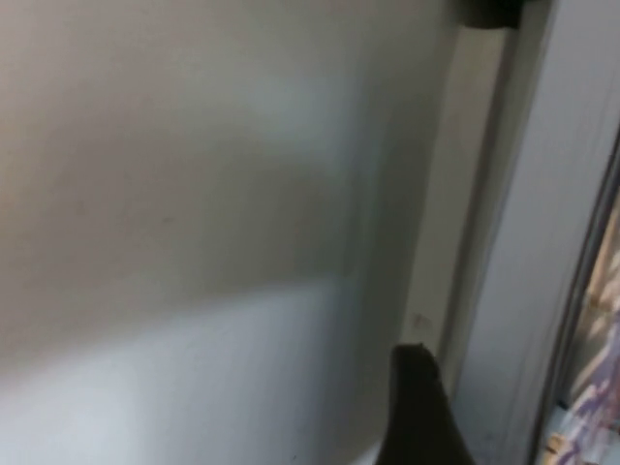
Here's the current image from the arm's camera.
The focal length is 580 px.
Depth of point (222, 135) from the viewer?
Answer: 5.0 in
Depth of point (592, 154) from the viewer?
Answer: 4.3 in
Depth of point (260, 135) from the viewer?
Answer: 5.4 in
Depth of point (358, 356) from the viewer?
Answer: 7.7 in
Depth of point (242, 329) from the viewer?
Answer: 6.0 in
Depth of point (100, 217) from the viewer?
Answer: 4.3 in
